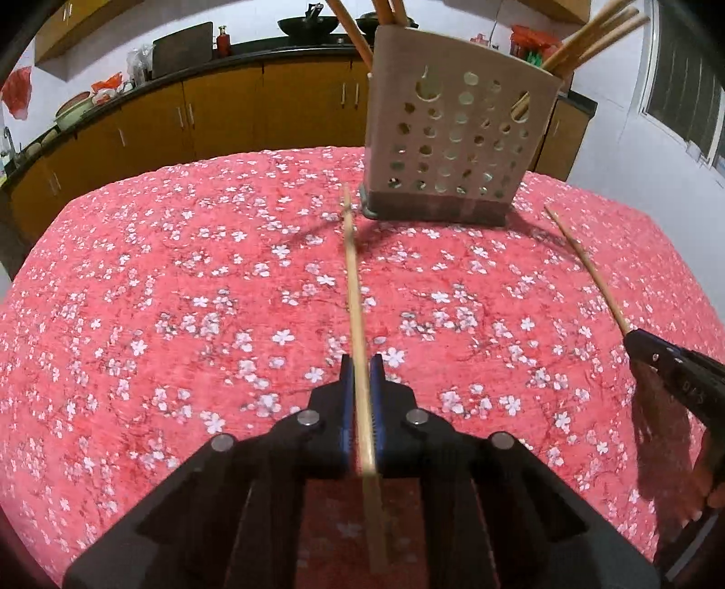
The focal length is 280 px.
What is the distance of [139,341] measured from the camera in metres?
0.128

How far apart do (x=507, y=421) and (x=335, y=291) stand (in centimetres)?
12.0

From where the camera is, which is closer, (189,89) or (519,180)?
(519,180)

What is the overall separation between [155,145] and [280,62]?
2.414ft

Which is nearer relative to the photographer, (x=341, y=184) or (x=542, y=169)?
(x=341, y=184)

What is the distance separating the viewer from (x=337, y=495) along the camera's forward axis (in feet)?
0.309

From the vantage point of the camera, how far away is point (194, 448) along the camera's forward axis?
9.8 cm

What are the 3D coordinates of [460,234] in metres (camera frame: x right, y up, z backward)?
(0.079, 0.049, -0.210)

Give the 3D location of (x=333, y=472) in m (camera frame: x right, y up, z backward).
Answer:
(-0.008, -0.048, -0.064)

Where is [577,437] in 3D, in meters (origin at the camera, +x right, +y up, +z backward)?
(0.123, -0.081, -0.107)

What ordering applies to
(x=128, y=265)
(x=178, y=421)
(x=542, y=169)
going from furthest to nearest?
(x=542, y=169) → (x=128, y=265) → (x=178, y=421)

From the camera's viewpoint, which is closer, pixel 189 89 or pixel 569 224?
pixel 569 224

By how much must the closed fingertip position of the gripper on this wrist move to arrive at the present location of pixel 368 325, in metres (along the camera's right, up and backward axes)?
(0.004, 0.019, -0.019)

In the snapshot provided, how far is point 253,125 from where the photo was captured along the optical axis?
41.12 inches

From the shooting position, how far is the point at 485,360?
0.456 feet

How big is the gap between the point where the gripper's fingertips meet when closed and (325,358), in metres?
0.019

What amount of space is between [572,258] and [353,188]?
0.219 meters

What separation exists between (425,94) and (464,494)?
7.52 inches

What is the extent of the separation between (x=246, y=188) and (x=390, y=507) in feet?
0.879

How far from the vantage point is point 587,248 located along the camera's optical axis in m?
0.225

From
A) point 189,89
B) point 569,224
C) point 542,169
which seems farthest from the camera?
point 542,169

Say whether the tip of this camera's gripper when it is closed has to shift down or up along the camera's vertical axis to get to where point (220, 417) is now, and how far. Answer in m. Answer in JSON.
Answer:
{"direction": "down", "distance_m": 0.023}

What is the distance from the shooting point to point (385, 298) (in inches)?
6.38

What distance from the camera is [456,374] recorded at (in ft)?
0.438

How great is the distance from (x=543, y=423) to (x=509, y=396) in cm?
2.7

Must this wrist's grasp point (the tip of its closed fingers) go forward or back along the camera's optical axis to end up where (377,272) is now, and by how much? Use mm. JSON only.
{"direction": "forward", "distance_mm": 45}

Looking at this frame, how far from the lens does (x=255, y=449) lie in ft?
0.218
